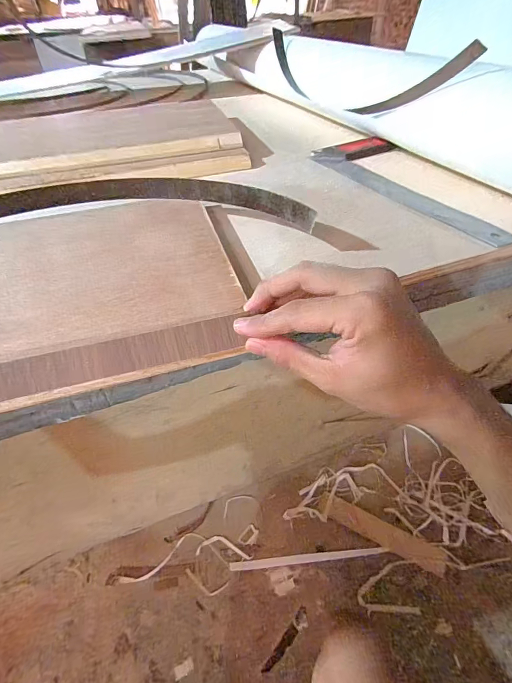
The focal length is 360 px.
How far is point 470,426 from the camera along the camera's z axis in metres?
0.216

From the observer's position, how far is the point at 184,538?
0.924m

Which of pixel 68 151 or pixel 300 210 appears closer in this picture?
pixel 300 210

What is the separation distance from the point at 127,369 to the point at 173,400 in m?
0.422

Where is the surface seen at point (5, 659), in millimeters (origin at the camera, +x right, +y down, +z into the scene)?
(-544, 691, 779)

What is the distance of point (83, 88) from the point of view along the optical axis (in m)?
0.935

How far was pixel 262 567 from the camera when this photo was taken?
0.883 metres

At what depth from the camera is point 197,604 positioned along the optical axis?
823 mm

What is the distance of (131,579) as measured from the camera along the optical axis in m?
0.862

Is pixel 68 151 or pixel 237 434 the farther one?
pixel 237 434

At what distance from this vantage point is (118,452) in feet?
2.242

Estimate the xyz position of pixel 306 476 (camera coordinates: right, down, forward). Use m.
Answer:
(0.142, 0.378, 1.006)

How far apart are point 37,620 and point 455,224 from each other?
112.8cm

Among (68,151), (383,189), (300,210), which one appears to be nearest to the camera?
(300,210)

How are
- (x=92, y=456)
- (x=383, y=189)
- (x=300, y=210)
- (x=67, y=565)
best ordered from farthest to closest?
1. (x=67, y=565)
2. (x=92, y=456)
3. (x=383, y=189)
4. (x=300, y=210)

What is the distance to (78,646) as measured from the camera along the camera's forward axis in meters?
0.789

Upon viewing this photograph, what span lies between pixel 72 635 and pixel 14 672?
121mm

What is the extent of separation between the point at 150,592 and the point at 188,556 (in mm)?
109

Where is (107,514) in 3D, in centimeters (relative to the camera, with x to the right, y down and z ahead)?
(-31.0, 36.2, 75.0)

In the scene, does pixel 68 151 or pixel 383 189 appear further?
pixel 68 151

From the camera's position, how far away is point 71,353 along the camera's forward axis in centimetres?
22.0

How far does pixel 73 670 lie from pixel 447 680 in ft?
2.534

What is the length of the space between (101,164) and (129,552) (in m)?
0.886
